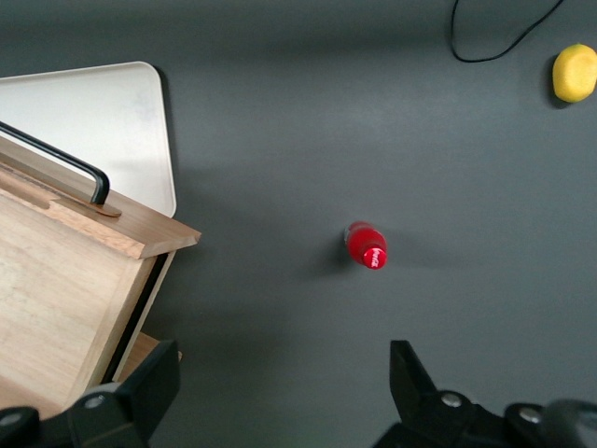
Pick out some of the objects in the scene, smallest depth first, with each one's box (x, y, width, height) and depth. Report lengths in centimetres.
1. wooden box: [0, 137, 200, 281]; 35.3 cm
2. red bottle: [344, 221, 43, 49]; 45.0 cm
3. yellow lemon: [552, 44, 45, 59]; 53.4 cm
4. white tray: [0, 62, 175, 155]; 60.6 cm

